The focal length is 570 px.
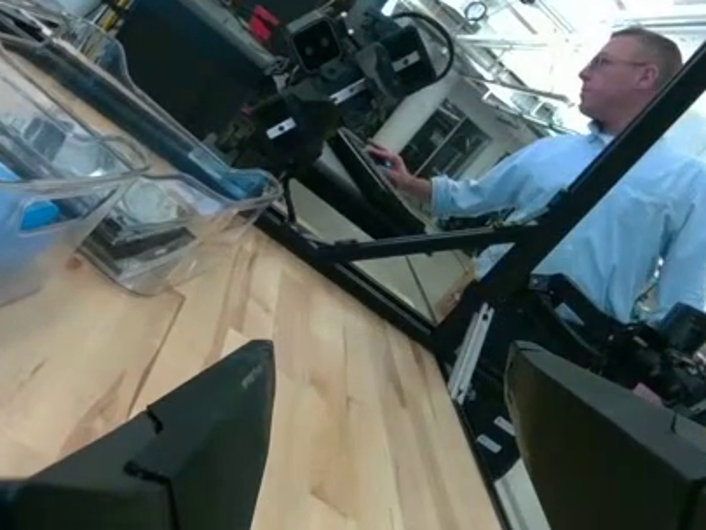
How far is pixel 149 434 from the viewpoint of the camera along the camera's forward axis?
6.7cm

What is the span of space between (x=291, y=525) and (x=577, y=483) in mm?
269

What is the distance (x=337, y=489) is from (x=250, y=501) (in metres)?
0.303

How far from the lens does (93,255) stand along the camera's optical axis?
1.240ft

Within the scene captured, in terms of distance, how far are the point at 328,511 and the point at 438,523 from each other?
114 millimetres

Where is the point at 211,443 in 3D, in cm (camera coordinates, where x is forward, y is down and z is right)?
(6.9, 2.2, -1.7)

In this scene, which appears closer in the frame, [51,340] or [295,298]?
[51,340]

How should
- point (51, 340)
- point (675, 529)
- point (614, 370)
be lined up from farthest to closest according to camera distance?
point (614, 370) > point (51, 340) > point (675, 529)

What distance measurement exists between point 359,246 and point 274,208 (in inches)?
4.31

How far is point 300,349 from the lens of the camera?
0.481 m

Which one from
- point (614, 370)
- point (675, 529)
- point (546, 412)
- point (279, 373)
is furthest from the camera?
point (614, 370)

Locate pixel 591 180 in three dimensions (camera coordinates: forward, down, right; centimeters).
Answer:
(66.7, -9.9, 28.0)

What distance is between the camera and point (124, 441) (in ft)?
0.213

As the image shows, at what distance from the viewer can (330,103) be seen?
562mm

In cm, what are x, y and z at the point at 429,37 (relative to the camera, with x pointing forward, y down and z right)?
(54.9, -22.1, 7.4)

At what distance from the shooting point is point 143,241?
0.433 metres

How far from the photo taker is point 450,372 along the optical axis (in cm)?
67.8

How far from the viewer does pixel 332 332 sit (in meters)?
0.553

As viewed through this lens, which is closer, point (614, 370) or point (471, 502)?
point (471, 502)

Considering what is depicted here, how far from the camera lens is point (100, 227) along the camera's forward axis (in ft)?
1.337

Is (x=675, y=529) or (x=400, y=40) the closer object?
(x=675, y=529)

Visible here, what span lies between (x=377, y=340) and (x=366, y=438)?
0.179m

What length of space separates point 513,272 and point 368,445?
0.362 metres
